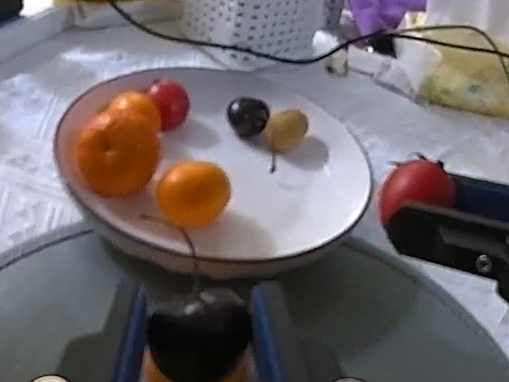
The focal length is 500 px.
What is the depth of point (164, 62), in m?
0.401
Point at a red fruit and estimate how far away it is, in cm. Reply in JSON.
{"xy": [421, 180], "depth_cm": 16.3}
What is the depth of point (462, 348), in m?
0.221
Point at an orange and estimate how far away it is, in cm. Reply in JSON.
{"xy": [118, 150], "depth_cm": 24.5}
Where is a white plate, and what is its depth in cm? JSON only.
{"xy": [281, 219], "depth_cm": 26.8}
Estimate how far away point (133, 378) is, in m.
0.091
